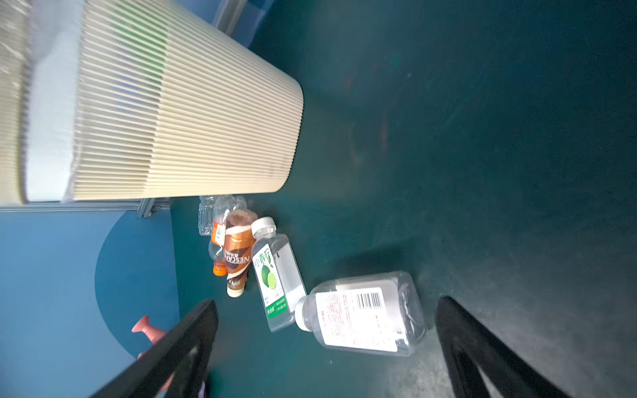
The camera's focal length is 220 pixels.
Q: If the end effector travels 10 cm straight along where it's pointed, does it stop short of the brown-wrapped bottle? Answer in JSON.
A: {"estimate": true}
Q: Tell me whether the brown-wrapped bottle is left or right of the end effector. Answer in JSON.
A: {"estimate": "left"}
